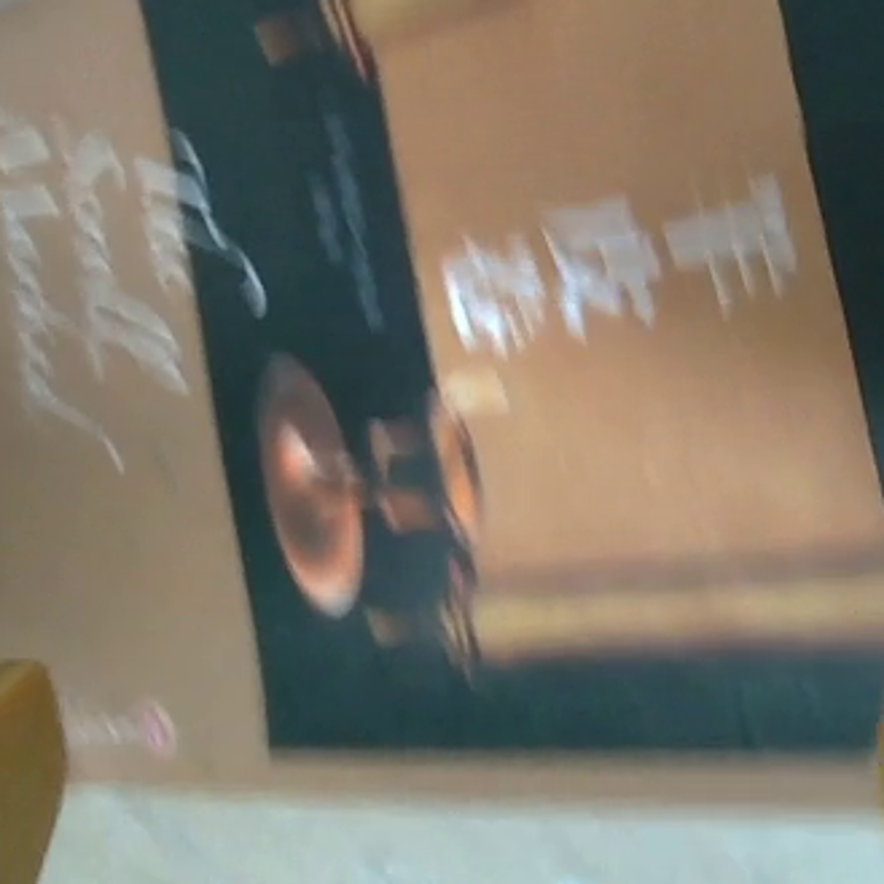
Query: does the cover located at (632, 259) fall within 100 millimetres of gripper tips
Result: Yes.
